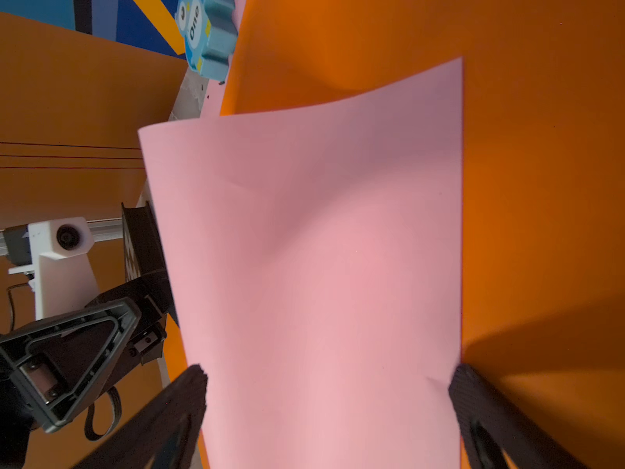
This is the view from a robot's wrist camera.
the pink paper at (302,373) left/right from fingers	1.5 cm left
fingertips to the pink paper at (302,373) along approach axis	3.0 cm
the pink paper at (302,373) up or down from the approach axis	down
